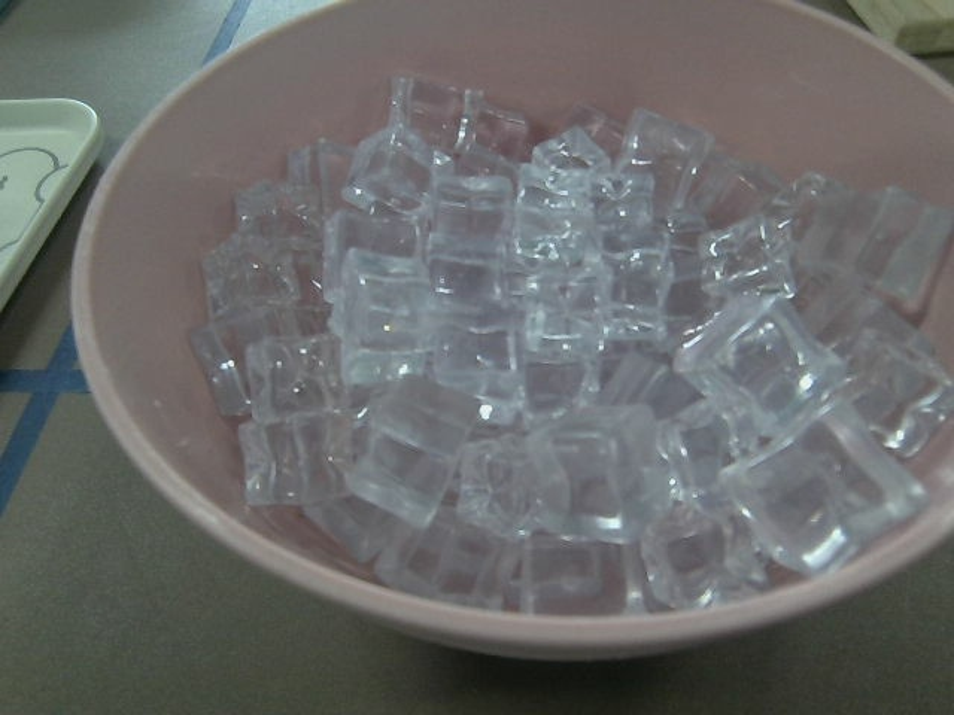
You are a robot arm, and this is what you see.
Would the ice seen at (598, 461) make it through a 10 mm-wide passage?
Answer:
No
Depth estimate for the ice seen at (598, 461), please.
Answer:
It's 146 mm away.
